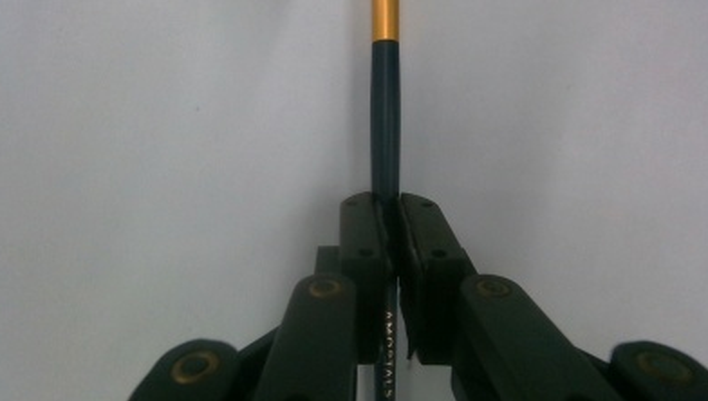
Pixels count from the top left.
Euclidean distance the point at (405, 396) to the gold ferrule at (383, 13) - 9.7 cm
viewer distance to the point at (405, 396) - 10.1 cm
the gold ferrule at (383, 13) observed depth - 9.5 cm
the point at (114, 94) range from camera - 10.5 cm
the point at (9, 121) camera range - 10.2 cm
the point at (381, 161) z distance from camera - 9.4 cm
